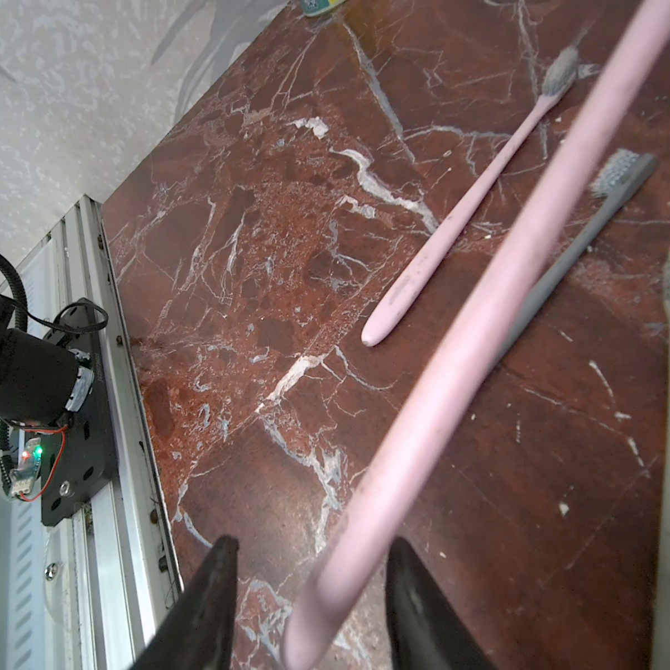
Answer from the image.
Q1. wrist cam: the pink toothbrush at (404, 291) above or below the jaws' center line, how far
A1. 0.017 meters up

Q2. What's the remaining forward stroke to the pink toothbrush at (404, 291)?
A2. 0.131 meters

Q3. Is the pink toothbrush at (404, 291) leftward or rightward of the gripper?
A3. right

